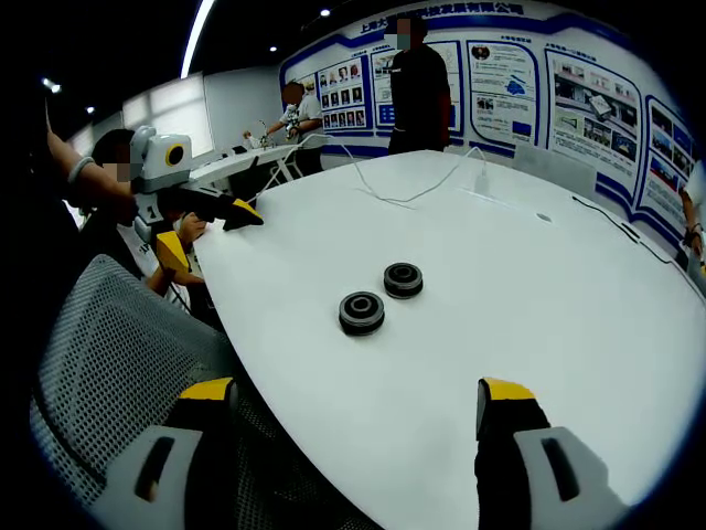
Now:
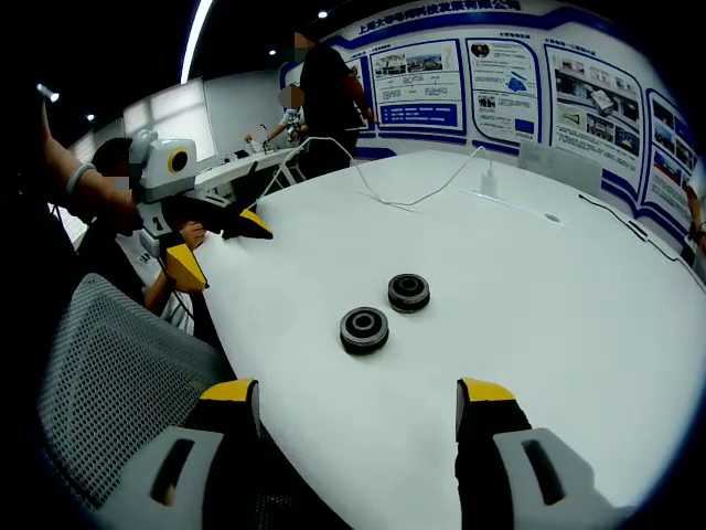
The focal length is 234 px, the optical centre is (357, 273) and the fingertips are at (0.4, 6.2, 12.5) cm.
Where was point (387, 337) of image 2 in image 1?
[383, 319]
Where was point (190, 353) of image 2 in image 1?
[194, 334]
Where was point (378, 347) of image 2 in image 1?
[375, 328]
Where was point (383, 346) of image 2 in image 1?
[379, 327]
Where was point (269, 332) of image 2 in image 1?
[269, 316]
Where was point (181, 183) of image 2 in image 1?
[177, 176]
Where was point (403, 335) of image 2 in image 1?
[398, 318]
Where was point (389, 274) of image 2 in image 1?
[385, 263]
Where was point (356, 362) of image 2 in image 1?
[353, 342]
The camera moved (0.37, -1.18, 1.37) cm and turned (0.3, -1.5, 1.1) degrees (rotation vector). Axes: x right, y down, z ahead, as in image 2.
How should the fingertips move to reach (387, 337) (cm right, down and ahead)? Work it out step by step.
Same point in image 1: (383, 319)
Lens distortion: small
Without the rotation = (383, 319) rotated by (-0.3, 1.5, -1.1) degrees = (390, 320)
Disparity in y = 320 - 337 = -17 px
Pixels from centre = 320 - 273 = 47 px
Depth = (focal length * move down - pixels from centre * move ahead) / disparity = (234 * (-1.18) - 47 * 1.37) / (-17) = (-276.12 - 64.39) / (-17) = -340.51 / (-17) = 20.0 cm
Right of the camera: about 2.7 cm
Down from the camera: about 5.7 cm
From the fingertips = (right, down, depth) - fingertips = (2.7, 5.7, 20.0) - (0.4, 6.2, 12.5) = (2.3, -0.5, 7.5) cm
Between the fingers? no
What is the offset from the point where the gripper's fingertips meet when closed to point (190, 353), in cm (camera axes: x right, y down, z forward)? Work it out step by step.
Same point in image 1: (194, 334)
Lens distortion: too large to triangulate
Depth by eye: about 16.8 cm
Right of the camera: about -15.6 cm
Down from the camera: about 7.5 cm
From the fingertips = (right, down, depth) - fingertips = (-15.6, 7.5, 16.8) - (0.4, 6.2, 12.5) = (-16.0, 1.3, 4.3) cm
Between the fingers? no
